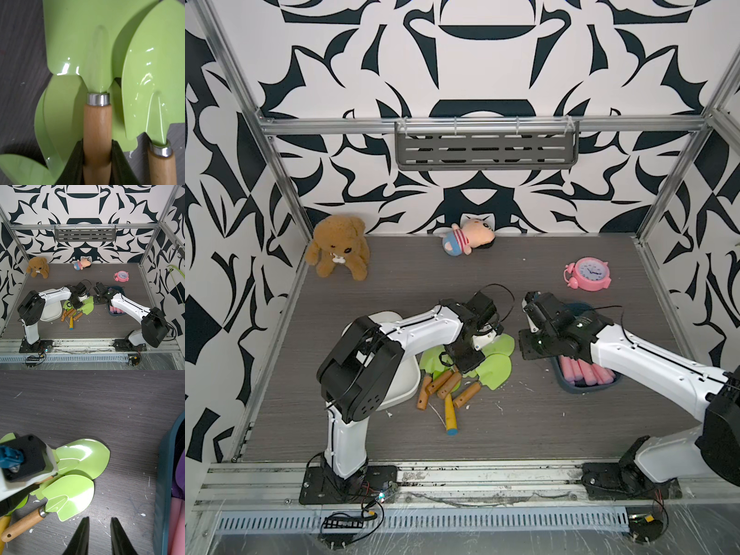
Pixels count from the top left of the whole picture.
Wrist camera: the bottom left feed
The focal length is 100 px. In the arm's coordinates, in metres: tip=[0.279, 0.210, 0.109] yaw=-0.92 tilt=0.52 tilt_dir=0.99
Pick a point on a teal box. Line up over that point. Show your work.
Teal box: pixel (166, 490)
Spot straight below the gripper: (112, 494)
Error right in the picture ≈ 0.066 m
Error up in the picture ≈ 0.024 m
Picture right, in the arm's axes = (cos(yaw), sin(yaw)) = (cos(-0.92), sin(-0.92)) = (0.606, -0.796)
Picture up, in the arm's axes = (-sin(yaw), cos(yaw)) = (0.796, 0.606)
Move = error right × picture right + error up × picture up = 0.066 × (0.606, -0.796) + 0.024 × (0.796, 0.606) = (0.059, -0.038) m
Goal = tip + move = (0.279, 0.210) + (0.059, -0.038) = (0.338, 0.172) m
Length of the move = √(0.059² + (-0.038)²) = 0.070 m
Lined up before moving (within 0.02 m)? 0.070 ≥ 0.02, so no
